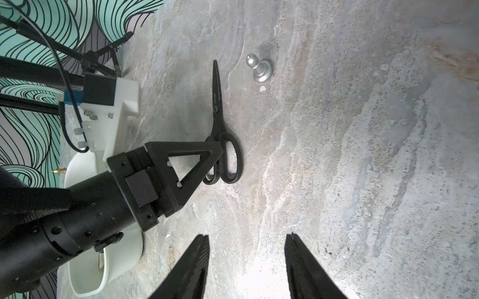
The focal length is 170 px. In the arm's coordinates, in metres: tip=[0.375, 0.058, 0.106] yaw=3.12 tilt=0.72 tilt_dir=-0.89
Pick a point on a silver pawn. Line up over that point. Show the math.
Silver pawn: pixel (262, 67)
Spot straight below the gripper: (291, 202)
Offset right in the picture ≈ -0.030 m
Offset up in the picture ≈ 0.146 m
Picture right, in the arm's axes = (cos(yaw), sin(yaw)) = (cos(3.12), sin(3.12)) = (-1.000, 0.022)
Picture up, in the arm's axes = (-sin(yaw), cos(yaw)) = (-0.022, -1.000)
Move = offset right · picture right + offset up · picture up = -0.030 · (-1.000, 0.022) + 0.146 · (-0.022, -1.000) = (0.027, -0.147) m
New position = tip + move = (0.375, 0.058) + (0.027, -0.147) = (0.402, -0.089) m
Distance to move = √(0.027² + (-0.147)²) = 0.149 m
Lined up to begin with (within 0.02 m)? 0.149 ≥ 0.02, so no
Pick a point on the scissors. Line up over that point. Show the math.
Scissors: pixel (218, 135)
Spot straight below the gripper: (291, 202)
Offset right in the picture ≈ -0.099 m
Offset up in the picture ≈ 0.075 m
Picture right, in the arm's axes = (cos(yaw), sin(yaw)) = (cos(3.12), sin(3.12)) = (-1.000, 0.022)
Picture up, in the arm's axes = (-sin(yaw), cos(yaw)) = (-0.022, -1.000)
Move = offset right · picture right + offset up · picture up = -0.099 · (-1.000, 0.022) + 0.075 · (-0.022, -1.000) = (0.097, -0.077) m
New position = tip + move = (0.375, 0.058) + (0.097, -0.077) = (0.472, -0.019) m
Distance to move = √(0.097² + (-0.077)²) = 0.124 m
Lined up to begin with (within 0.02 m)? 0.124 ≥ 0.02, so no
